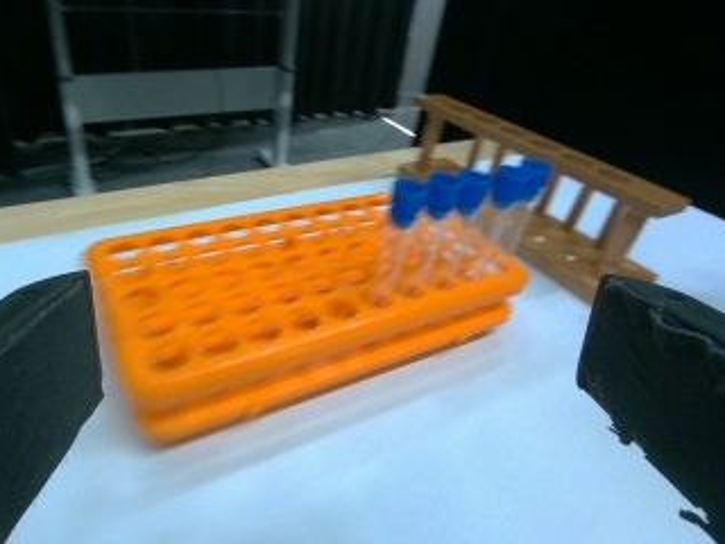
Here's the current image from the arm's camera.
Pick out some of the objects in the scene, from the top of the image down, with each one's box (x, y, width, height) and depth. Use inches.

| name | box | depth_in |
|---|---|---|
| white metal frame | [45, 0, 254, 195] | 63.4 |
| blue capped test tube | [501, 159, 52, 95] | 10.1 |
| blue capped test tube | [471, 165, 59, 109] | 9.8 |
| blue capped test tube | [446, 170, 46, 111] | 9.4 |
| blue capped test tube | [419, 172, 41, 114] | 9.9 |
| blue capped test tube | [369, 179, 59, 125] | 9.1 |
| orange test tube rack | [88, 195, 440, 249] | 9.4 |

